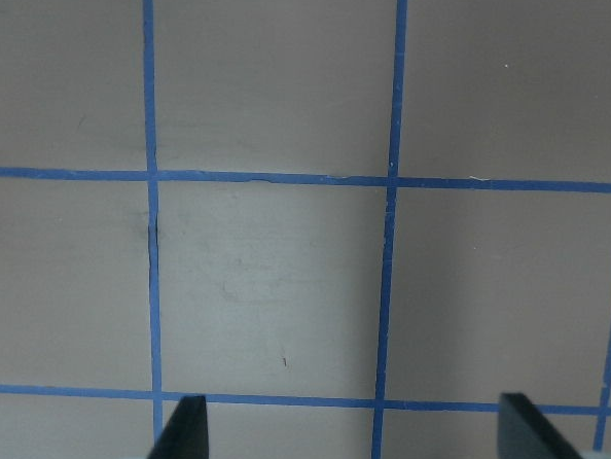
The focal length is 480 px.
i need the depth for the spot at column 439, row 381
Approx. 50.6 cm.

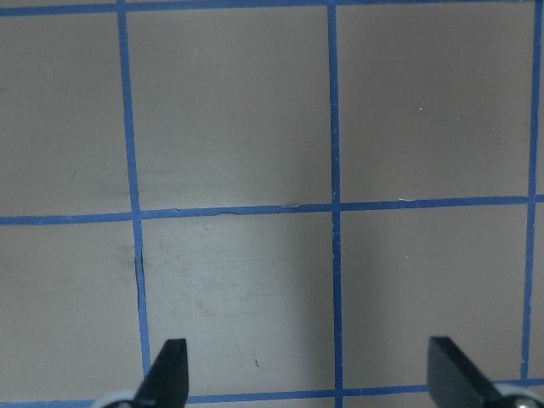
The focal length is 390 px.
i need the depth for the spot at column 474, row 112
Approx. 47.1 cm.

